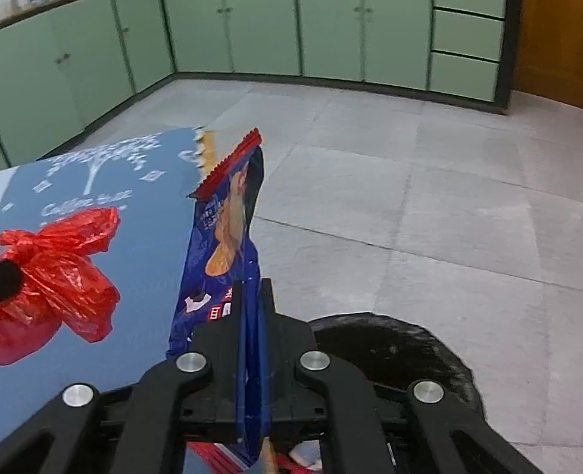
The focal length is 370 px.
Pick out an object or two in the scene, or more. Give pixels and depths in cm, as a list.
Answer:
- pale tiled floor (457, 207): 115.8 cm

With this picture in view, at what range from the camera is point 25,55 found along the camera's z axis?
1182mm

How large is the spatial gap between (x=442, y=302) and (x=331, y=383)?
0.92 meters

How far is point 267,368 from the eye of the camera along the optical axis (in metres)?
0.09

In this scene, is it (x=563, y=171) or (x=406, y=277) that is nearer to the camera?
(x=406, y=277)

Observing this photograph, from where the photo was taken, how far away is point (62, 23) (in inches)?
51.23

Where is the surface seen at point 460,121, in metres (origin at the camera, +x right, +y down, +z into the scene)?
(0.859, -0.547, 1.628)

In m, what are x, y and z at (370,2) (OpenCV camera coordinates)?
(0.433, -1.160, 1.542)

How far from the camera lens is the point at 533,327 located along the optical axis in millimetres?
794

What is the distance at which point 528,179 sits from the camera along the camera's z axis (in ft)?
4.12

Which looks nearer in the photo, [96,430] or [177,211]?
[96,430]

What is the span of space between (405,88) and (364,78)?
23.9 centimetres

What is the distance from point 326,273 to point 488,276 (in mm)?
475

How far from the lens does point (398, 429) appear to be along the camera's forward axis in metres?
0.07

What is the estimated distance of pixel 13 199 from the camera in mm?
425

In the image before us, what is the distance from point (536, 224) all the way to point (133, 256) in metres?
1.25

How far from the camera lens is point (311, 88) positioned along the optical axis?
6.542 ft

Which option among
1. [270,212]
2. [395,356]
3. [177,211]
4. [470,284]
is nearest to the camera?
[177,211]
